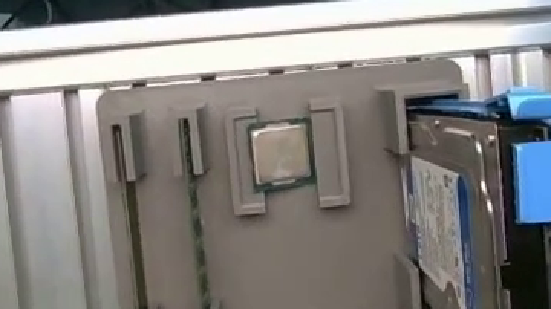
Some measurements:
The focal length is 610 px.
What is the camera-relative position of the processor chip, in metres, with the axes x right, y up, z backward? (-0.001, -0.014, -0.336)
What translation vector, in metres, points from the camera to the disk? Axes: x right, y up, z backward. (0.071, -0.046, -0.251)
